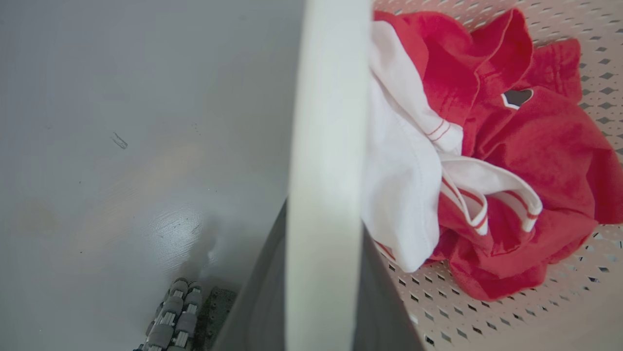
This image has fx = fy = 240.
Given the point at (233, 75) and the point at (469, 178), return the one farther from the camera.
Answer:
The point at (233, 75).
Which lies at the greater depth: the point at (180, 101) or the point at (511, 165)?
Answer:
The point at (180, 101).
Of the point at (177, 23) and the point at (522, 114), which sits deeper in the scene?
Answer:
The point at (177, 23).
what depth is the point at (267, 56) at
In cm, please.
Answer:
About 33.6 centimeters.
